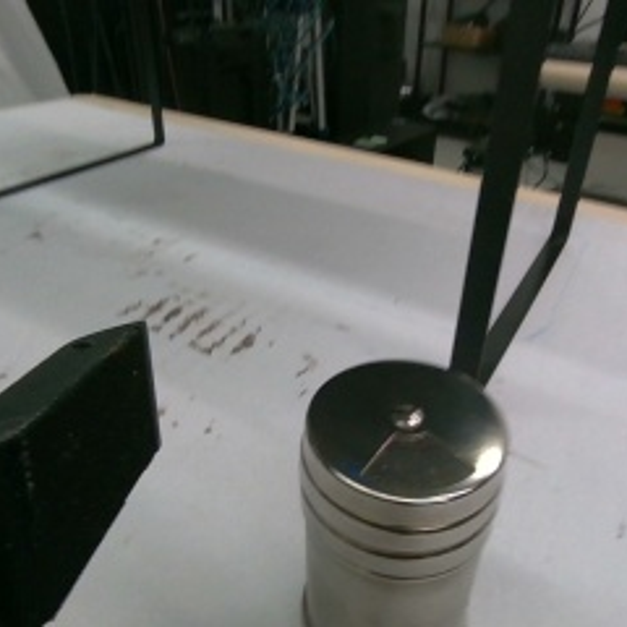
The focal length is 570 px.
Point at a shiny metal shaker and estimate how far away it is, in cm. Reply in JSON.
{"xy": [403, 437], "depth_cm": 10.9}
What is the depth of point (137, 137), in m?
0.535
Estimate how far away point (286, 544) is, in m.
0.177
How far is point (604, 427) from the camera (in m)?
0.228
